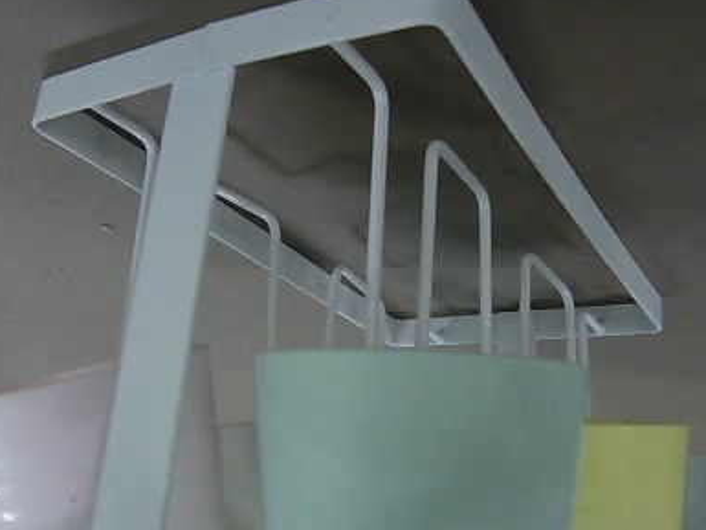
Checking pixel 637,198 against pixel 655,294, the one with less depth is pixel 637,198.
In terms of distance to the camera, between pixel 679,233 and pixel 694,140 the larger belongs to pixel 679,233.
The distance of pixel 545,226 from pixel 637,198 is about 4cm.
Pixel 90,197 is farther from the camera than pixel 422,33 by 11cm.
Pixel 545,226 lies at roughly 30cm from the camera.
